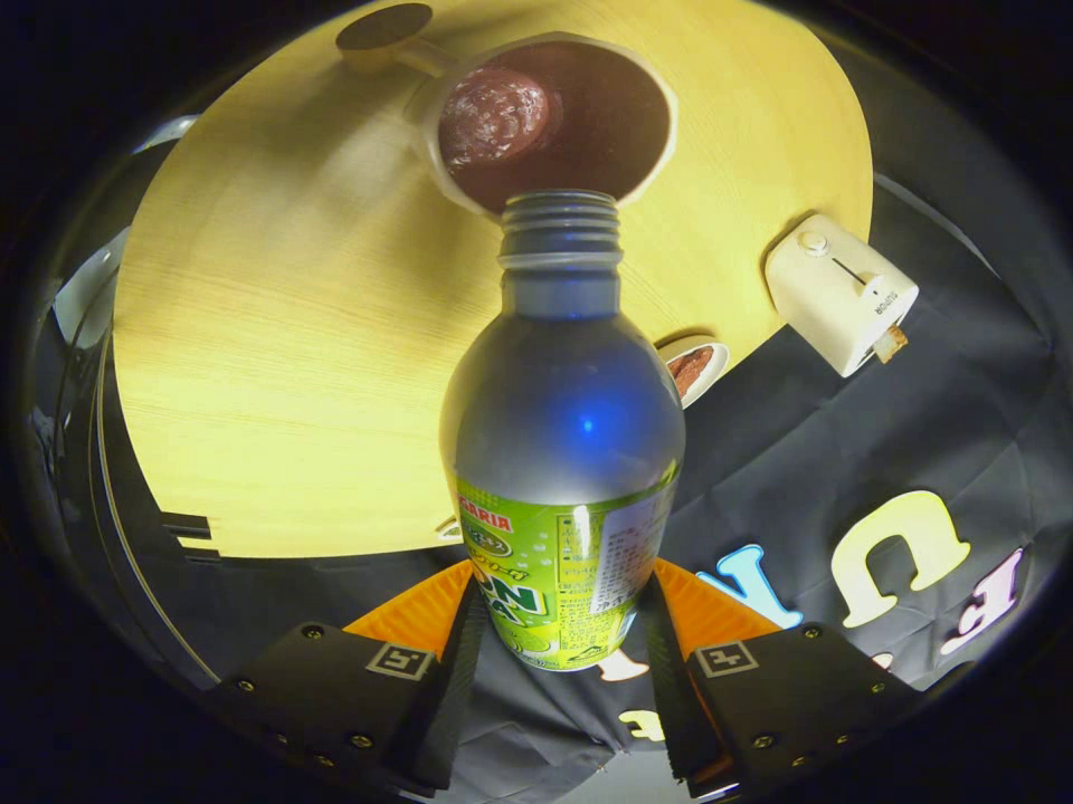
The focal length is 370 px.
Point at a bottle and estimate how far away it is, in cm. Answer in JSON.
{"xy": [561, 417], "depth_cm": 7.0}
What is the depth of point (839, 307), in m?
0.285
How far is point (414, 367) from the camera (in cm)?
28.5
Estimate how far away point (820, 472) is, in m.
0.581
